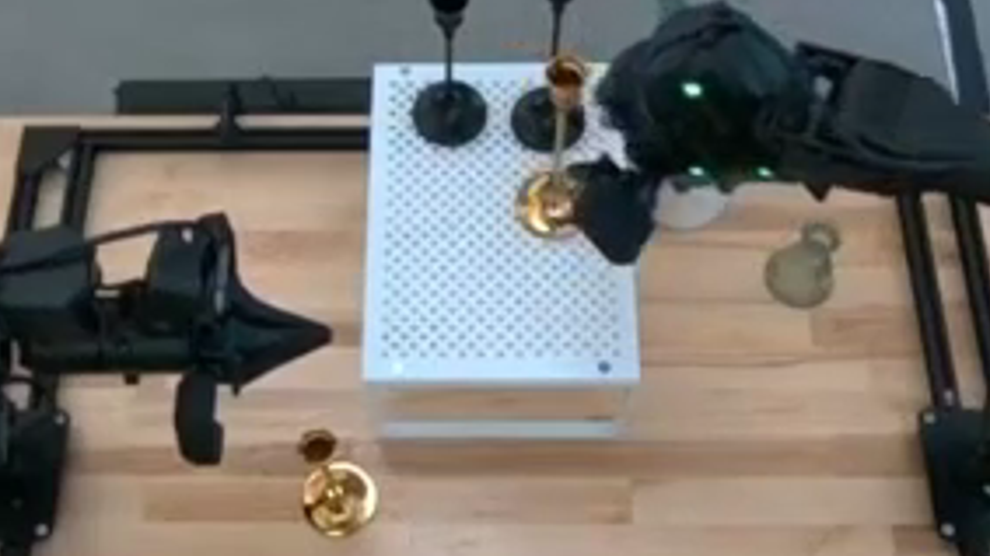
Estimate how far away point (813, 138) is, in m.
0.671
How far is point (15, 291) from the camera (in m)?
0.685
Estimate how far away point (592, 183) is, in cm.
78.8
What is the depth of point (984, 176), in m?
0.661
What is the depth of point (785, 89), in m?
0.689
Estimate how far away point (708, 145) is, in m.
0.752
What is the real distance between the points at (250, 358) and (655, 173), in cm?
31.8
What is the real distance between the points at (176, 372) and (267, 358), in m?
0.063
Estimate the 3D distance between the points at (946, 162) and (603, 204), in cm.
22.2
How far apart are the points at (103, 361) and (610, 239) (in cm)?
35.9
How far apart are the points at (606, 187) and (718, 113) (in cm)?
10.8
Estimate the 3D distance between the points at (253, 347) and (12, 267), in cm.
16.4
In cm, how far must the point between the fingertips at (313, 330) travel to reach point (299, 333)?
1.3
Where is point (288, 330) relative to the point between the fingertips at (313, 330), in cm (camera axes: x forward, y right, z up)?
-0.9, -1.6, 0.0
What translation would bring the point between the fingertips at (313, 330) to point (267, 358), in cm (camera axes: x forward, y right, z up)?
0.2, -3.2, -2.0
